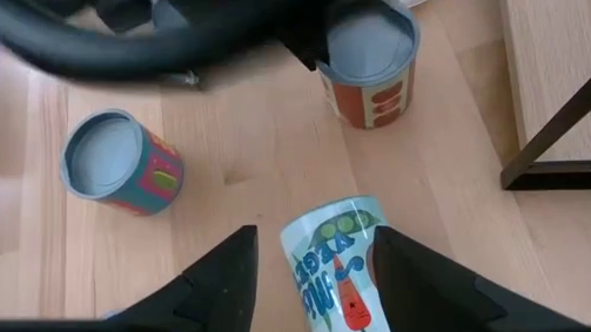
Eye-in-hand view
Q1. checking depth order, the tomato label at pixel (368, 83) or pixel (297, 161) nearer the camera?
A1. The tomato label at pixel (368, 83).

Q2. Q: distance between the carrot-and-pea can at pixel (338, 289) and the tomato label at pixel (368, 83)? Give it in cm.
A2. Roughly 11 cm.

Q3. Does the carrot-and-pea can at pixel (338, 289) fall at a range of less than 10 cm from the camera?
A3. No.

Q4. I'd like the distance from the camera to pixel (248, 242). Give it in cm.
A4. Roughly 9 cm.

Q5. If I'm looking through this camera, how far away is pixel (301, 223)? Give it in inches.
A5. Roughly 8 in.

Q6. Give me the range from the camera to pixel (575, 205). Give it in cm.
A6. Roughly 23 cm.

